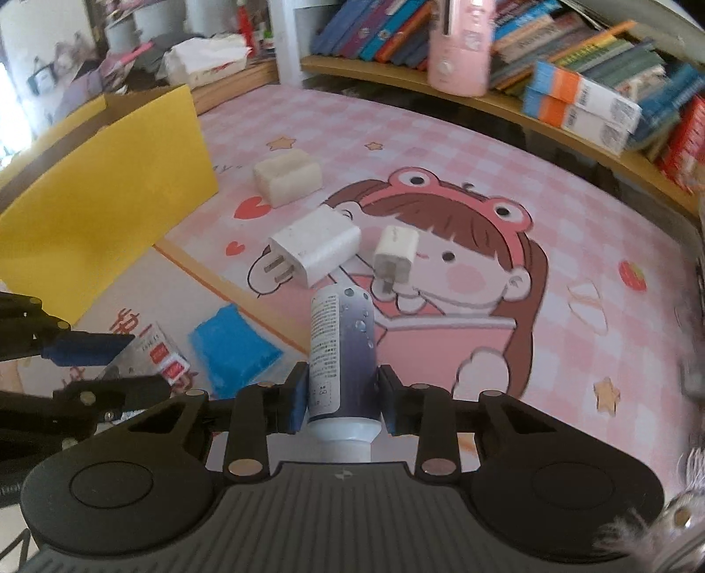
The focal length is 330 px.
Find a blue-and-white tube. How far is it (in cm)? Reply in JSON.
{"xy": [341, 352], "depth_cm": 12.9}
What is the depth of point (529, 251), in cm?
24.0
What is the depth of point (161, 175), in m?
0.24
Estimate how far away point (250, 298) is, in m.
0.22
